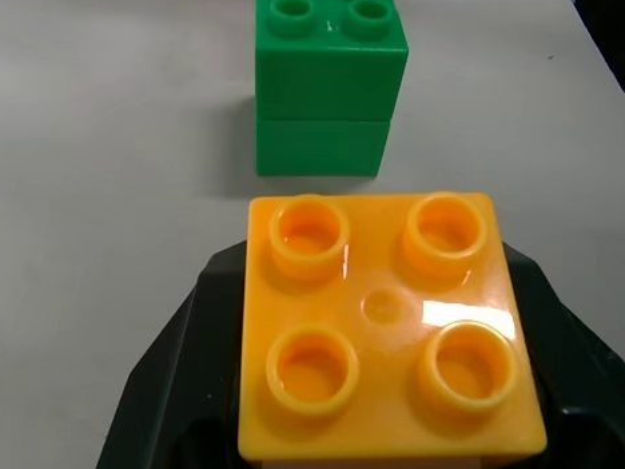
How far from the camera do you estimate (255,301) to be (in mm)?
66

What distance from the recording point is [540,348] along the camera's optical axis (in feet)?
0.218

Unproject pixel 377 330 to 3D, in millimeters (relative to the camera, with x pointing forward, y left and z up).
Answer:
(65, -8, -12)

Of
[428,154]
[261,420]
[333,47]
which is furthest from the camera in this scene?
[428,154]

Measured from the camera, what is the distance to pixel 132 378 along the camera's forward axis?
0.066 metres

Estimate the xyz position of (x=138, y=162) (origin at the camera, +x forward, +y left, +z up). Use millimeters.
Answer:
(128, 43, 18)

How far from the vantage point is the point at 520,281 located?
3.06 inches

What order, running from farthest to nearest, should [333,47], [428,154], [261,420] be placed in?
[428,154], [333,47], [261,420]

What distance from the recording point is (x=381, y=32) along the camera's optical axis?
0.106 metres

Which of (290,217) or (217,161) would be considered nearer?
(290,217)

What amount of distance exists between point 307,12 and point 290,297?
0.070m

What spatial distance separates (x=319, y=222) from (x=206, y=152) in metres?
0.070

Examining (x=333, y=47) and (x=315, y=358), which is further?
(x=333, y=47)

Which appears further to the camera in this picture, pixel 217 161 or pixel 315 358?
pixel 217 161

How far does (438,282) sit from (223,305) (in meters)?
0.029

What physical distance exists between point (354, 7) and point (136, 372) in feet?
0.276

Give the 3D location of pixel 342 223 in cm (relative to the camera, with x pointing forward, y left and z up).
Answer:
(6.7, -0.4, 0.1)

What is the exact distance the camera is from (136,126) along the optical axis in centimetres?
13.5

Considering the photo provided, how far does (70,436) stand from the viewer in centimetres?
8.8

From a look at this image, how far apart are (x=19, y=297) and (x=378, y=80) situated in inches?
3.37

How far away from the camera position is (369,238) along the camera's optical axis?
71mm

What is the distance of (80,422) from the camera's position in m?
0.089
